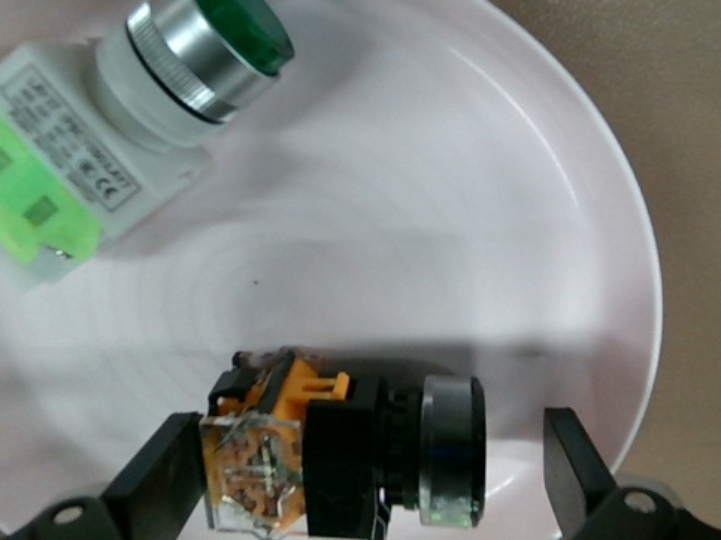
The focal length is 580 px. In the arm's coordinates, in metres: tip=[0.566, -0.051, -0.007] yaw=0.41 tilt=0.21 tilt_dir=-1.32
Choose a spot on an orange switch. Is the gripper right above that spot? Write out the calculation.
Orange switch: at (350, 454)
Spot straight below the gripper: (372, 419)
Gap right in the picture ≈ -0.002 m
Gap up in the picture ≈ 0.013 m (measured in the arm's xy plane; from this camera angle, the point appears below the landing spot)
Picture right, in the arm's axes = (cos(yaw), sin(yaw)) = (cos(0.41), sin(0.41)) = (0.917, 0.399)
Picture up, in the arm's axes = (-sin(yaw), cos(yaw)) = (-0.399, 0.917)
Move = gap right · picture right + gap up · picture up = -0.002 · (0.917, 0.399) + 0.013 · (-0.399, 0.917) = (-0.007, 0.011) m
Goal = tip + move = (0.566, -0.051) + (-0.007, 0.011) = (0.559, -0.040) m
Length of the move = √((-0.007)² + 0.011²) = 0.013 m
Lined up (within 0.02 m)? 0.013 < 0.02, so yes
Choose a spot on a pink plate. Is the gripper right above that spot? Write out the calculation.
Pink plate: at (588, 239)
Spot straight below the gripper: (372, 419)
Gap right in the picture ≈ 0.055 m
Gap up in the picture ≈ 0.058 m
Picture right, in the arm's axes = (cos(yaw), sin(yaw)) = (cos(0.41), sin(0.41)) = (0.917, 0.399)
Picture up, in the arm's axes = (-sin(yaw), cos(yaw)) = (-0.399, 0.917)
Move = gap right · picture right + gap up · picture up = 0.055 · (0.917, 0.399) + 0.058 · (-0.399, 0.917) = (0.027, 0.075) m
Goal = tip + move = (0.566, -0.051) + (0.027, 0.075) = (0.593, 0.024) m
Length of the move = √(0.027² + 0.075²) = 0.080 m
Lined up (within 0.02 m)? 0.080 ≥ 0.02, so no
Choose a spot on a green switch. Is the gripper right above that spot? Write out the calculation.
Green switch: at (126, 133)
Spot straight below the gripper: (372, 419)
Gap right in the picture ≈ -0.041 m
Gap up in the picture ≈ 0.088 m
Picture right, in the arm's axes = (cos(yaw), sin(yaw)) = (cos(0.41), sin(0.41)) = (0.917, 0.399)
Picture up, in the arm's axes = (-sin(yaw), cos(yaw)) = (-0.399, 0.917)
Move = gap right · picture right + gap up · picture up = -0.041 · (0.917, 0.399) + 0.088 · (-0.399, 0.917) = (-0.073, 0.064) m
Goal = tip + move = (0.566, -0.051) + (-0.073, 0.064) = (0.493, 0.013) m
Length of the move = √((-0.073)² + 0.064²) = 0.097 m
Lined up (within 0.02 m)? 0.097 ≥ 0.02, so no
